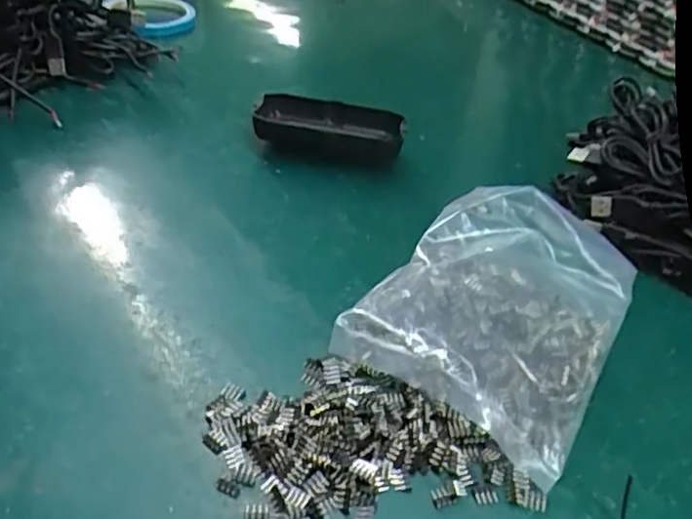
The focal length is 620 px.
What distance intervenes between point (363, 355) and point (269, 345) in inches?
1.94

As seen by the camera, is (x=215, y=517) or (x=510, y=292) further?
(x=510, y=292)

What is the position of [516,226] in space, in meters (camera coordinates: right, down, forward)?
(0.106, -0.020, 0.387)

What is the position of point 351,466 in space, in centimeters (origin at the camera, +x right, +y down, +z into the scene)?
(0.2, 8.8, 26.5)

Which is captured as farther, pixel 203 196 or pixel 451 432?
pixel 203 196

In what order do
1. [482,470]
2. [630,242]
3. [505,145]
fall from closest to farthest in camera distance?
[482,470], [630,242], [505,145]

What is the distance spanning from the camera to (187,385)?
294 mm

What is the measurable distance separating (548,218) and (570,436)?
148 millimetres

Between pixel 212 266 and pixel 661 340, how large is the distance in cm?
26.1

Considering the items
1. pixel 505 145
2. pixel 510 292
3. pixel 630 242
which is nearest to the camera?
pixel 510 292

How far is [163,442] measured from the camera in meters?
0.27

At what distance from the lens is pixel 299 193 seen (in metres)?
0.43

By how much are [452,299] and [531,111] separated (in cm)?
65.9

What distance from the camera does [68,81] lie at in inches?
19.51

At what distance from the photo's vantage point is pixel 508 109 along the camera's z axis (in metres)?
0.96

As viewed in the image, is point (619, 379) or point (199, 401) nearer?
point (199, 401)

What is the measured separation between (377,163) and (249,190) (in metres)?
0.10

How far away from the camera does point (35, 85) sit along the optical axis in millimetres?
490

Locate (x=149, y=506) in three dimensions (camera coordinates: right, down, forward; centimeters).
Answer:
(-7.9, 9.9, 24.9)

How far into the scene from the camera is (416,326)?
31.7 centimetres

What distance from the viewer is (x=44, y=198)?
38.3 cm

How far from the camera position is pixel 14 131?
0.45m

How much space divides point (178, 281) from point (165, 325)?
0.04 metres
